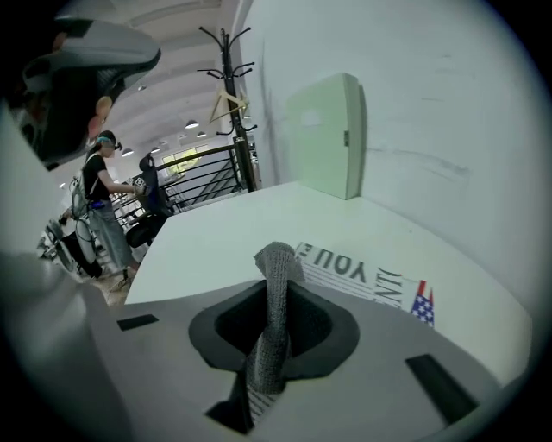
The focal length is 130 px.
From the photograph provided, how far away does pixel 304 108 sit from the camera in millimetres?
315

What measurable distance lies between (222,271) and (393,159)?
1.360ft

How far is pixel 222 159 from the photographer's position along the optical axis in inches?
96.39

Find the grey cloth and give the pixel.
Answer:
[268, 345]

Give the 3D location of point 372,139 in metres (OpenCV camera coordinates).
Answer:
(0.237, -0.198, 0.254)

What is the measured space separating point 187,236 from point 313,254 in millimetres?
296

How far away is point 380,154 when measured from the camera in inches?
9.84

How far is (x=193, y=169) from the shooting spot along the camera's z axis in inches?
93.47

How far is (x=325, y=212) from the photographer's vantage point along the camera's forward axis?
29.8 centimetres

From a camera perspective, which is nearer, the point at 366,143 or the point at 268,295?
the point at 268,295

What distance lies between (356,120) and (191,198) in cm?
303.7

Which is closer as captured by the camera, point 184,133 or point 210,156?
point 210,156

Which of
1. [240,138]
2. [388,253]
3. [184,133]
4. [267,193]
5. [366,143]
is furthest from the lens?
[184,133]

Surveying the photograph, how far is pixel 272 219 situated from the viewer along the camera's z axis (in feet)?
0.99

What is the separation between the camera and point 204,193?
2.61 m

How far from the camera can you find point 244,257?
0.690 ft

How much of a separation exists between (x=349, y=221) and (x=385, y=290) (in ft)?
0.58

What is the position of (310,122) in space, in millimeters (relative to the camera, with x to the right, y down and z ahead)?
(99, -280, 324)
